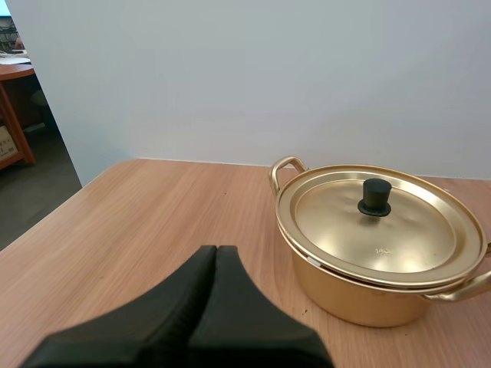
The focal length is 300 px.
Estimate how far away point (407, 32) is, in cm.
36.7
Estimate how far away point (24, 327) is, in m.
0.253
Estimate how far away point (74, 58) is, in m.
0.467
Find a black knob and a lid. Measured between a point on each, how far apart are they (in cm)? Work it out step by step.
Black knob: at (374, 205), depth: about 25.0 cm
Lid: at (393, 230), depth: about 23.6 cm
Difference across the image: about 2.1 cm
Depth difference = 25.0 - 23.6 = 1.4 cm
Total distance = sqrt(difference across the image^2 + depth difference^2) = sqrt(2.1^2 + 1.4^2) = 2.5 cm
